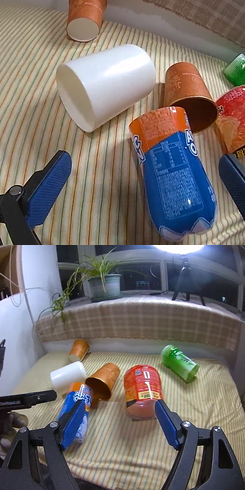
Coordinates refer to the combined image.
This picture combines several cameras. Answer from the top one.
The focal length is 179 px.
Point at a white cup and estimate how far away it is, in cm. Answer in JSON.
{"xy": [107, 85], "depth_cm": 15.7}
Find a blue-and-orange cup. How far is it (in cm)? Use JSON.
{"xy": [171, 171], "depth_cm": 13.4}
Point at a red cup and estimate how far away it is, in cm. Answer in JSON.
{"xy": [243, 119], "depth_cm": 21.7}
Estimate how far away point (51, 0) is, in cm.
28.4
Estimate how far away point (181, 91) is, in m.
0.205
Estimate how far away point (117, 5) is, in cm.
31.2
